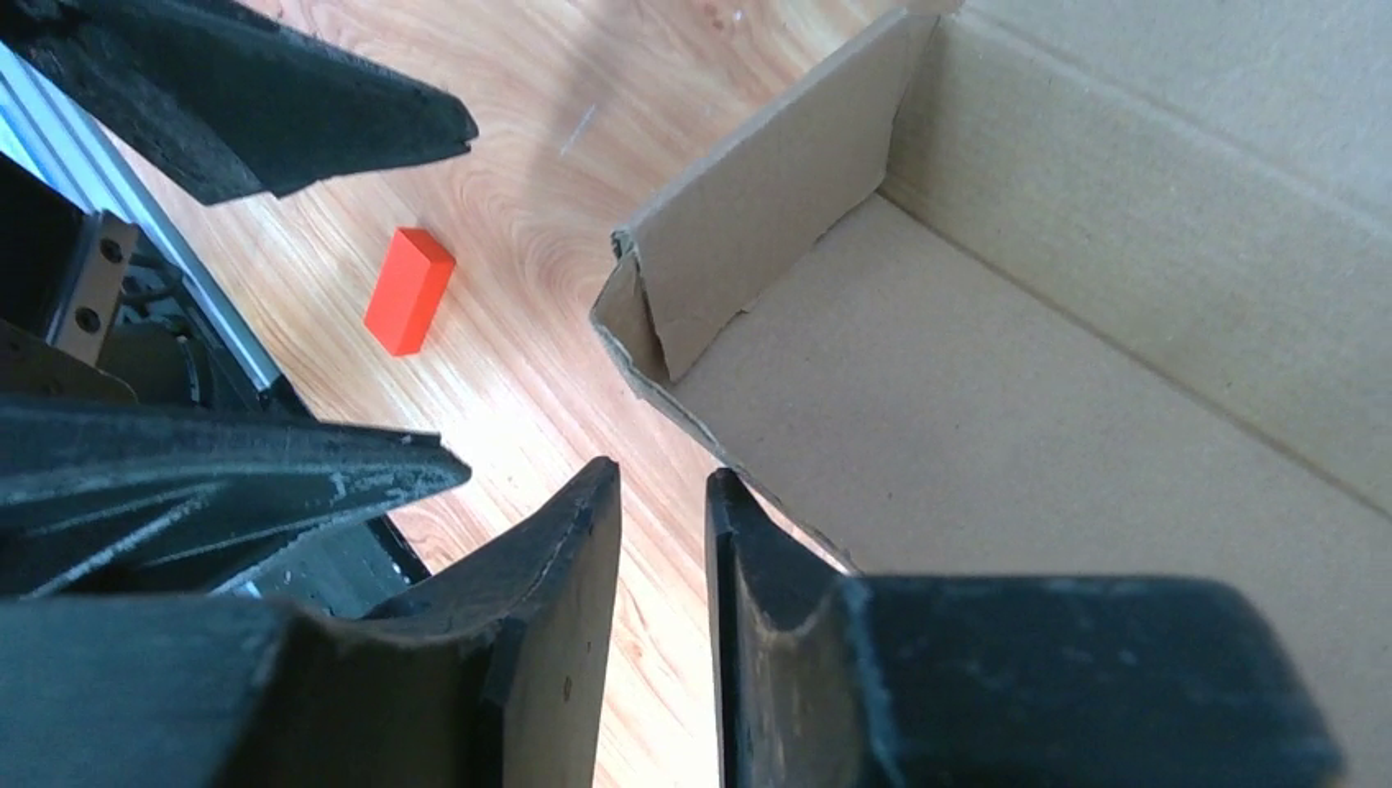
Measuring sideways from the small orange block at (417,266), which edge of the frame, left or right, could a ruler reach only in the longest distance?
right
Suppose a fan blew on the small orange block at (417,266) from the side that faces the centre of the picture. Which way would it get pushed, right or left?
left
